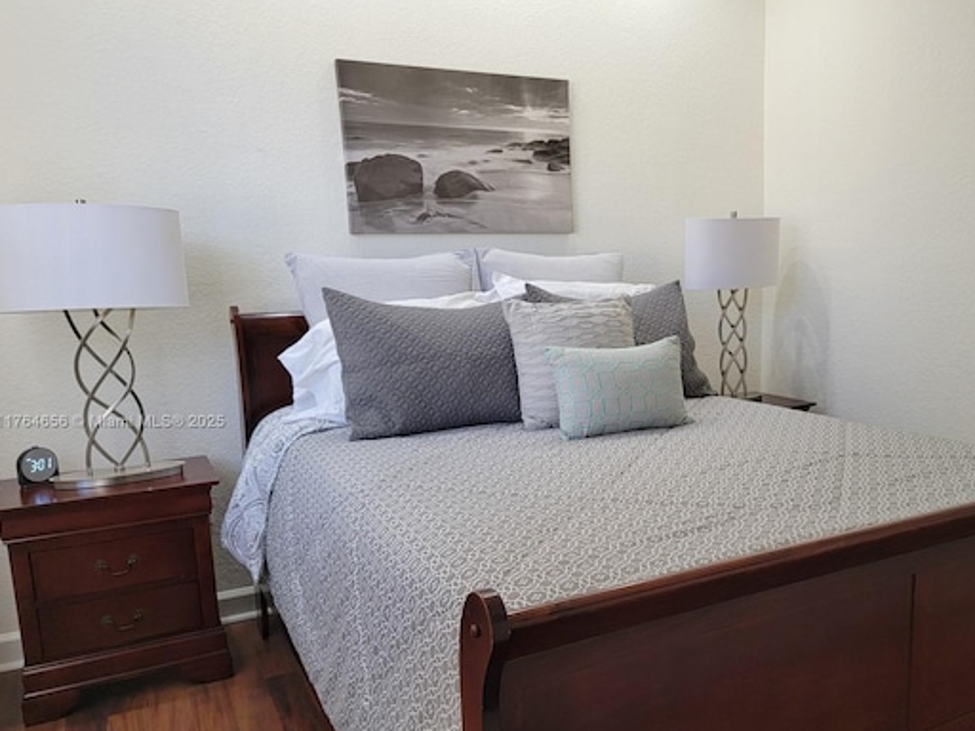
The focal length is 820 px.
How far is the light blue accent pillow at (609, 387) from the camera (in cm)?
226.0
